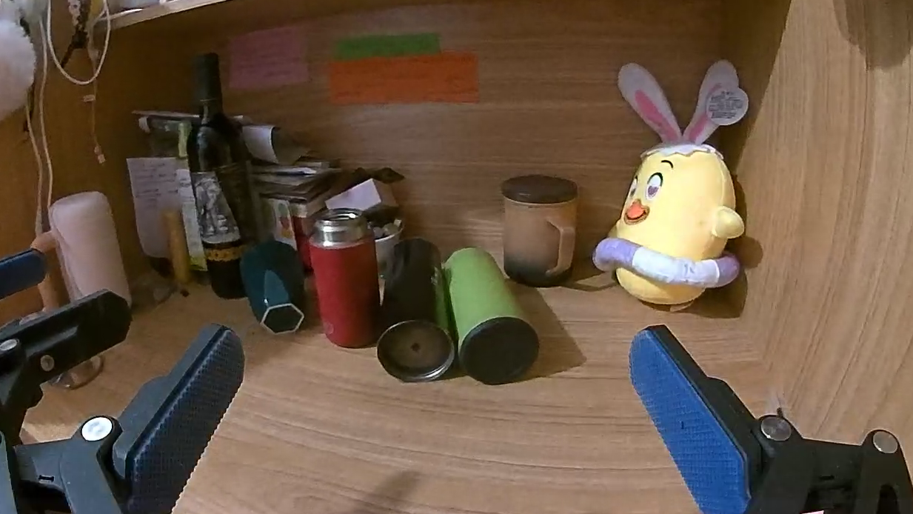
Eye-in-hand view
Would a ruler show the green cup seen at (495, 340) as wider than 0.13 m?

No

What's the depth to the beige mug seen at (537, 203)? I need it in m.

0.505 m or so.

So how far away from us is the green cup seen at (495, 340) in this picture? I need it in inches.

Around 14.1 in.

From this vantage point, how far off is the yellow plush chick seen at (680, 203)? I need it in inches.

Its depth is about 16.2 in.

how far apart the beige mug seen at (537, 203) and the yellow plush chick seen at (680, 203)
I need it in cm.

I'd say 16.1 cm.

